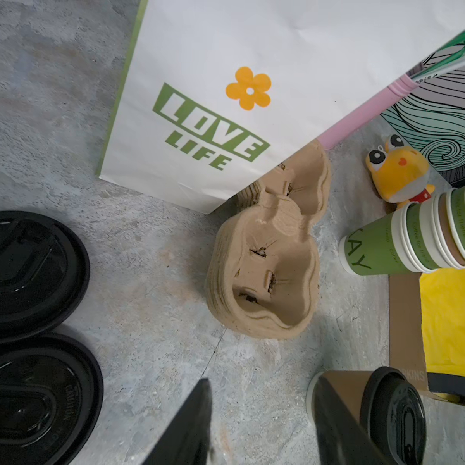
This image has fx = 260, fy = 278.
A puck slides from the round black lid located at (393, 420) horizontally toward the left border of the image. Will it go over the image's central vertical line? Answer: yes
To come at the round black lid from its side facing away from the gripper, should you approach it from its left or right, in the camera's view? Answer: right
